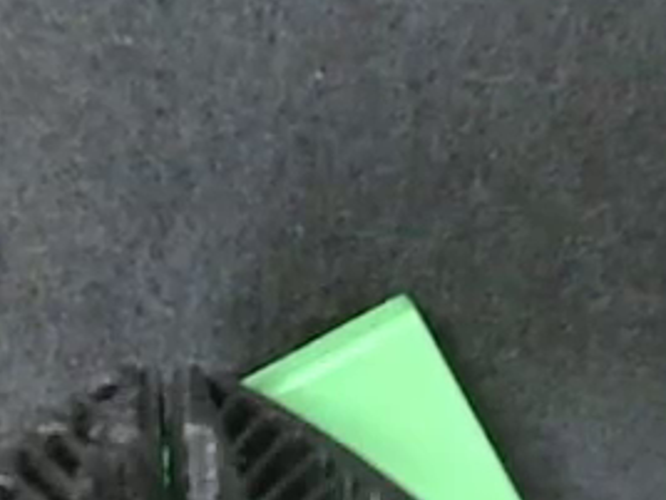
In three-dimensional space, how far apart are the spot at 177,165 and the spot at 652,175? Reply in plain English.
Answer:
The estimated distance from the spot at 652,175 to the spot at 177,165 is 0.054 m.
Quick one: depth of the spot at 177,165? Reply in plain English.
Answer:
Looking through the camera, the spot at 177,165 is about 0.129 m away.
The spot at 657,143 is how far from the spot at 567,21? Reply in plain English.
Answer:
The segment joining the spot at 567,21 and the spot at 657,143 has a length of 0.017 m.
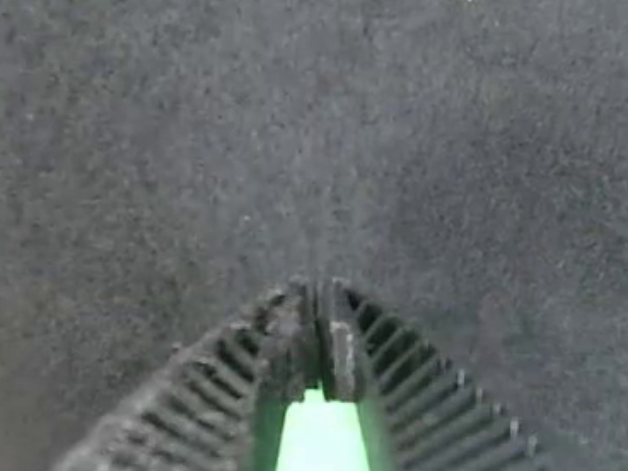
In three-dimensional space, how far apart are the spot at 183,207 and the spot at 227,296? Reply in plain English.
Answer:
The estimated distance from the spot at 227,296 to the spot at 183,207 is 0.019 m.
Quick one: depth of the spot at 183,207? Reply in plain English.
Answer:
Looking through the camera, the spot at 183,207 is about 0.147 m away.
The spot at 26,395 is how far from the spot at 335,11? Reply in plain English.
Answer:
The segment joining the spot at 335,11 and the spot at 26,395 has a length of 0.094 m.
